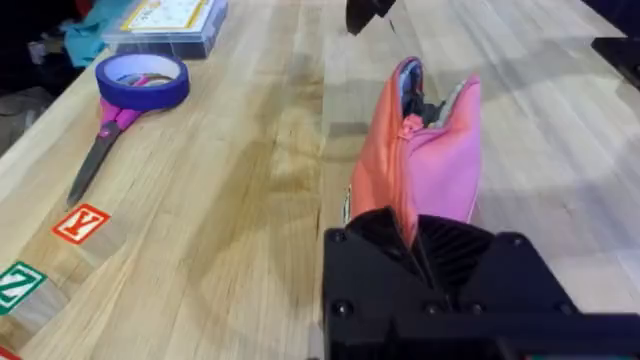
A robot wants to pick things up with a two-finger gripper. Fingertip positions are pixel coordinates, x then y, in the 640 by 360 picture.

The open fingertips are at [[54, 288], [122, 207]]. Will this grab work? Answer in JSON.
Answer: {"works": false, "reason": "blocked"}

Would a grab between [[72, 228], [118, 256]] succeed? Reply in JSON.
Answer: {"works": true}

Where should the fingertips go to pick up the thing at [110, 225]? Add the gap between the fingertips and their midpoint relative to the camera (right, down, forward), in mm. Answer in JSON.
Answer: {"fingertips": [[65, 273], [120, 215]], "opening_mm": 58, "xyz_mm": [-171, 45, 280]}

